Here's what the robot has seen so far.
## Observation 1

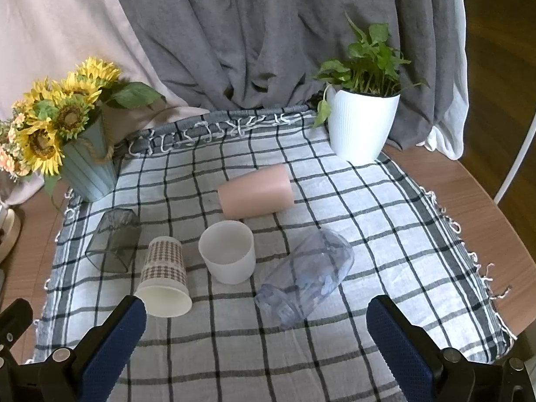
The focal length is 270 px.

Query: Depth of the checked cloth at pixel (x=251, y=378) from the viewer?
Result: 0.278 metres
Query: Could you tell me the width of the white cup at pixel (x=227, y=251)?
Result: 0.067 metres
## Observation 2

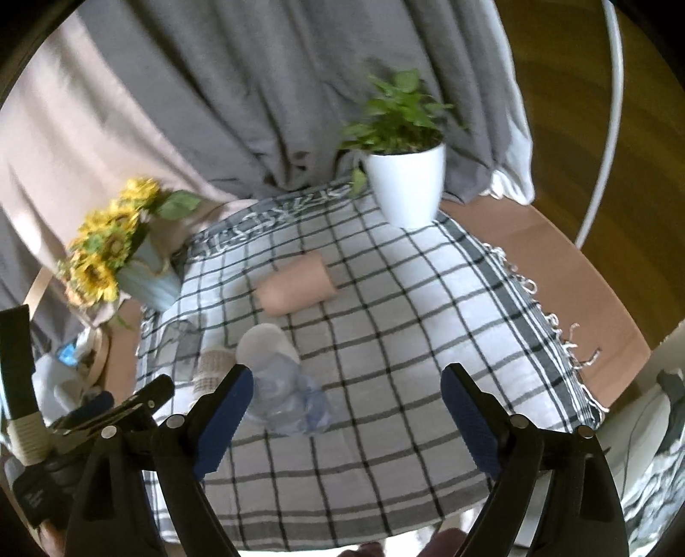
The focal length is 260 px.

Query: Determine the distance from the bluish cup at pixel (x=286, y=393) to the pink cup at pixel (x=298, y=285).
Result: 0.193 metres
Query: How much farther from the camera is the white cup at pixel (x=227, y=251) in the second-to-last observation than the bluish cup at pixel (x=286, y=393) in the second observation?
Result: 0.122 metres
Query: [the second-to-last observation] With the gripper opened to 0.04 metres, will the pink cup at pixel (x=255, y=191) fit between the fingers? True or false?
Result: false
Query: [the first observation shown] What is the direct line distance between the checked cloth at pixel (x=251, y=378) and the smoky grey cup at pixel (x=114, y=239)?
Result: 0.322 metres
